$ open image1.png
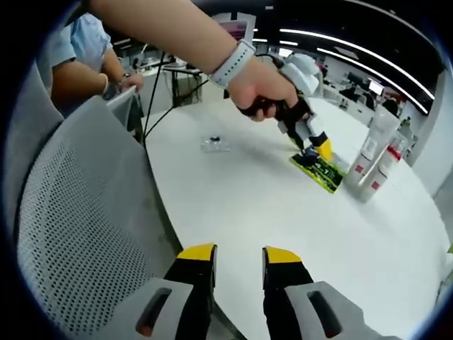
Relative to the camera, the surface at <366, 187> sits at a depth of 205 mm.
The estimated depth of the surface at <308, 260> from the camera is 150 mm.
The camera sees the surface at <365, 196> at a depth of 208 mm.
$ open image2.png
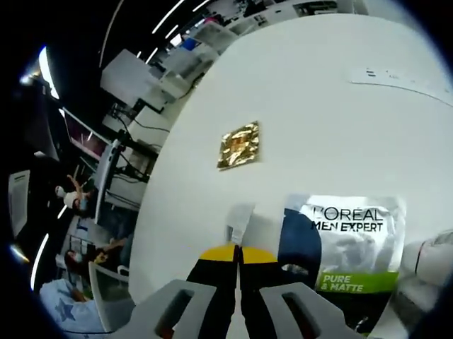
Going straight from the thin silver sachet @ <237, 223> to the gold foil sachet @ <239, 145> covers 103 mm.
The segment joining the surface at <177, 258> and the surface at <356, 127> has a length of 294 mm.
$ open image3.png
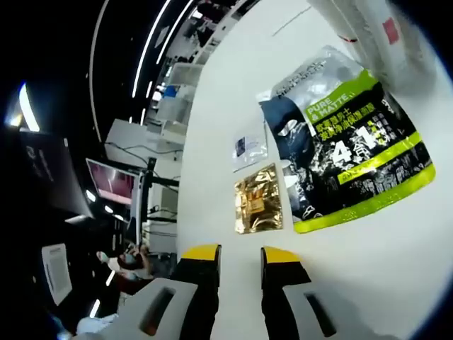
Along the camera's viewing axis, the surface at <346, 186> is 79 mm out.
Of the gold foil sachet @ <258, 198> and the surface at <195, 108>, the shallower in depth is the gold foil sachet @ <258, 198>.
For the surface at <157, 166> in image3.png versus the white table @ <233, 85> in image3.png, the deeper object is the surface at <157, 166> in image3.png.
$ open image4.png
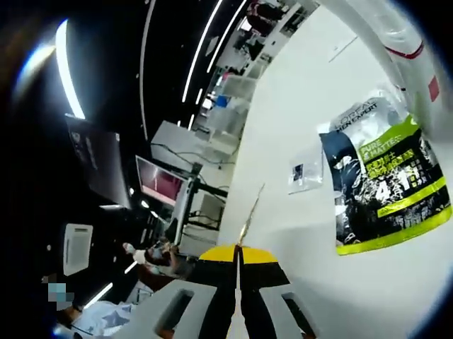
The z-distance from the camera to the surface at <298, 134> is 237 mm.
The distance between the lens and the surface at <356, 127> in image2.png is 114 mm.
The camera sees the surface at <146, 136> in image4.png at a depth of 3545 mm.
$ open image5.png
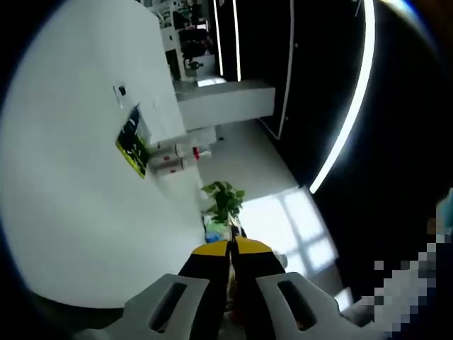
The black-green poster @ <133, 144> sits 266 mm from the camera.
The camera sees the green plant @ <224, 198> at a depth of 1122 mm.
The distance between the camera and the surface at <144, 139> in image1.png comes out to 327 mm.
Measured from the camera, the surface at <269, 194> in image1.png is 229 mm away.
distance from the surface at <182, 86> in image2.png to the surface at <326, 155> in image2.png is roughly 3190 mm
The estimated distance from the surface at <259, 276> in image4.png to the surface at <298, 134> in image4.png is 233 mm.
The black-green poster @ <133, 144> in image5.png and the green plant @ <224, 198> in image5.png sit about 912 mm from each other.
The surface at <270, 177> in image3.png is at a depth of 145 mm.
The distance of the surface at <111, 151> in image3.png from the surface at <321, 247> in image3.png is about 4764 mm.
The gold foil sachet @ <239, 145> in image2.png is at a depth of 201 mm.
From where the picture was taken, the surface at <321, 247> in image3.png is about 88 mm away.
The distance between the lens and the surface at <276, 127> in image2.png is 178 mm.
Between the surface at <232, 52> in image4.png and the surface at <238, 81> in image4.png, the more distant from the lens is the surface at <232, 52> in image4.png.
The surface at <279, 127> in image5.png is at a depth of 3344 mm.
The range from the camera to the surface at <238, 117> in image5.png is 3101 mm.
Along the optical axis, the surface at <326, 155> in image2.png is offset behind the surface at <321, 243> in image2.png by 30 mm.
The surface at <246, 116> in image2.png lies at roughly 219 mm from the camera.
